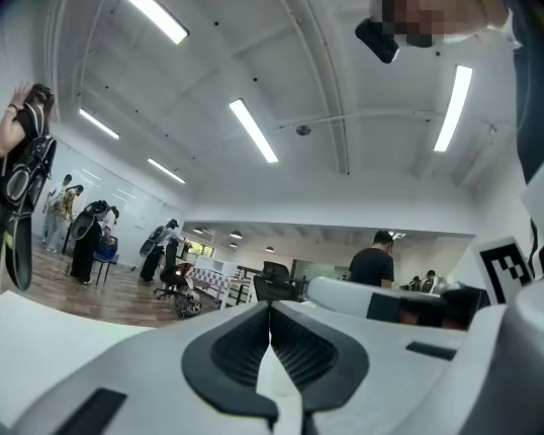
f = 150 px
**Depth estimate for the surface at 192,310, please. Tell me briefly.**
Estimated at 2.01 meters.

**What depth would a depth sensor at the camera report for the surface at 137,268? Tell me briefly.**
That's 3.57 meters.

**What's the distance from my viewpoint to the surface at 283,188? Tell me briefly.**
Roughly 3.98 meters from the viewpoint.

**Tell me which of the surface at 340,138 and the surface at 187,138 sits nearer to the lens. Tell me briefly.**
Should be the surface at 340,138.

